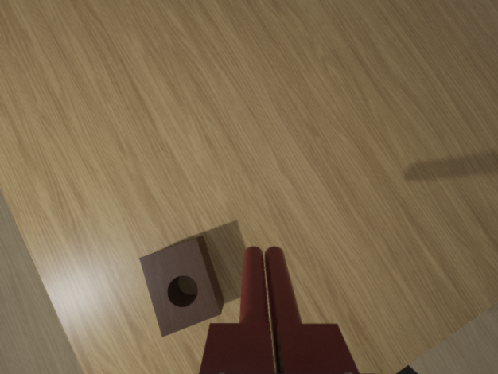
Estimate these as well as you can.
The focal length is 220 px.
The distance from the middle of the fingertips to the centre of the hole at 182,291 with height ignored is 10 centimetres.
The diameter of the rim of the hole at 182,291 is 3 centimetres.
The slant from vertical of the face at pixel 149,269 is 90 degrees.
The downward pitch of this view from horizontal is 82 degrees.
